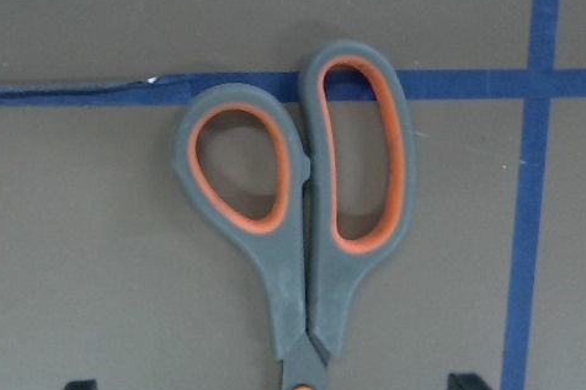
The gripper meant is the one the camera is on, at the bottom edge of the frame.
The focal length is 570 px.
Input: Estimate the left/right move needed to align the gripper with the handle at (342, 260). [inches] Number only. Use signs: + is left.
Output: -1.0
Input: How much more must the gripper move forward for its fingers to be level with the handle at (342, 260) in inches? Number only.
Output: 1.3
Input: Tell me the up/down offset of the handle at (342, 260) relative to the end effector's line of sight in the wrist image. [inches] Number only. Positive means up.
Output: +1.1
